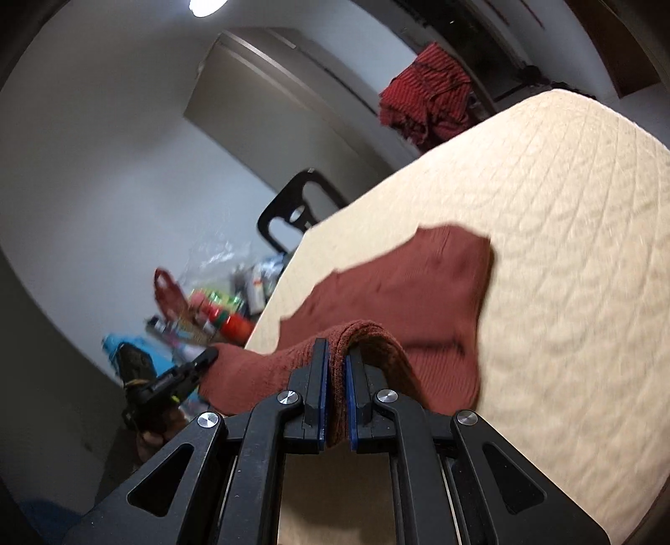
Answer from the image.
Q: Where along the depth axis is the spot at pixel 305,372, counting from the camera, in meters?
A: Depth: 0.097 meters.
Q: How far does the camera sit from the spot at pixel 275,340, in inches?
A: Close to 20.1 inches.
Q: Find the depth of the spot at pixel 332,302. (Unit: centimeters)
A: Around 39.4 centimeters.
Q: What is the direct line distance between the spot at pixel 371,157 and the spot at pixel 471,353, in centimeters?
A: Approximately 112.4 centimeters.
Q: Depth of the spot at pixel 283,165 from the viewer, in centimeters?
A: It's 127.8 centimeters away.
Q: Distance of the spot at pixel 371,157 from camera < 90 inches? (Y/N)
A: Y
